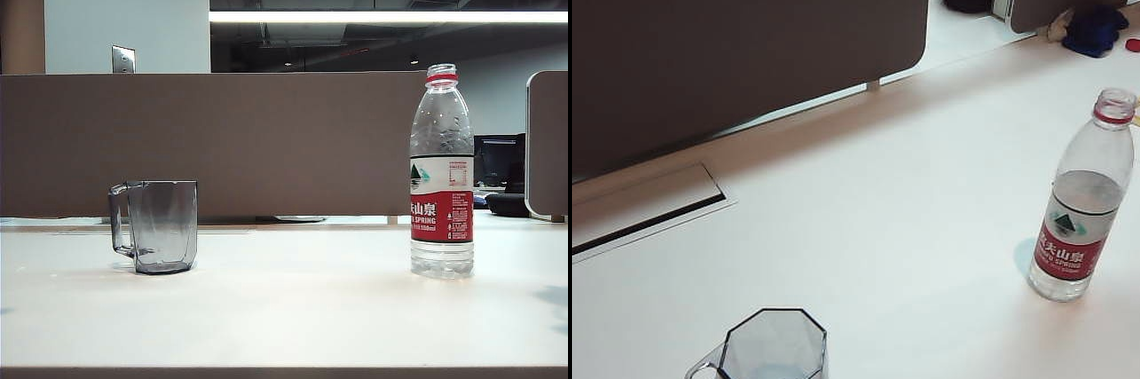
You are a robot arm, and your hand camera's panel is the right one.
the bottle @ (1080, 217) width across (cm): 6.0
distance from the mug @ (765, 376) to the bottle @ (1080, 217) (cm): 31.6
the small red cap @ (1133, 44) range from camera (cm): 100.2
